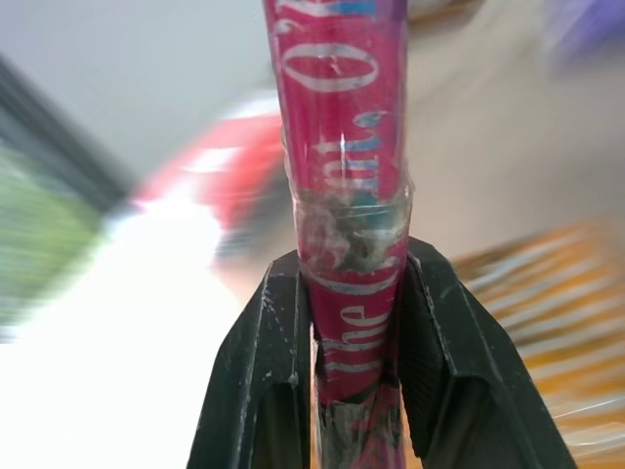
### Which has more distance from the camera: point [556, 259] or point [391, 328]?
point [556, 259]

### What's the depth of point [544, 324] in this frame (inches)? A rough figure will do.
7

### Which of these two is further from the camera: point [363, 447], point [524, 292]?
point [524, 292]

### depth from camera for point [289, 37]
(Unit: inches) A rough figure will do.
2

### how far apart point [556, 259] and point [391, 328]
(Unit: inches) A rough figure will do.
7

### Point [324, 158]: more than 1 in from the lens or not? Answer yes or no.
yes

